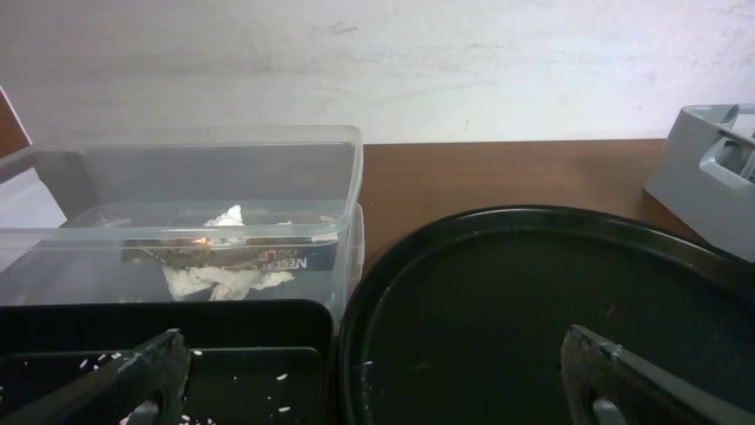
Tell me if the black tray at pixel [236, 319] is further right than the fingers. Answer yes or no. no
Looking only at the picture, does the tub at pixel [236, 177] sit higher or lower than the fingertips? higher
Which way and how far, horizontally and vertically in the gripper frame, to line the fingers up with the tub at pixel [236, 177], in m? 0.158 m to the left; 0.078 m down
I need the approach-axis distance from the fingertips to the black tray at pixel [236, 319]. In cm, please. about 14.5 cm
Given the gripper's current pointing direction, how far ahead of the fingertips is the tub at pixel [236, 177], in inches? about 12.9 in
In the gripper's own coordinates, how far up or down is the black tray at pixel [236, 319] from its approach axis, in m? 0.119 m down
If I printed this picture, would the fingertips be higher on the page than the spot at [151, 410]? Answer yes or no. yes
